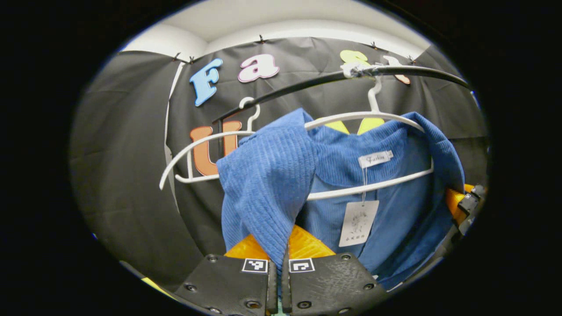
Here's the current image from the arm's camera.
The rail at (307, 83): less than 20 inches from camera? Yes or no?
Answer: Yes.
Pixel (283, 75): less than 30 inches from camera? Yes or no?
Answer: Yes.
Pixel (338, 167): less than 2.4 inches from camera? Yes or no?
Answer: No.
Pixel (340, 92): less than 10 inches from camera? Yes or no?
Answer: No.
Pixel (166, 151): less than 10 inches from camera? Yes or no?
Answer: No.
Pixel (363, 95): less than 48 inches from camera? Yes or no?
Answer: Yes.
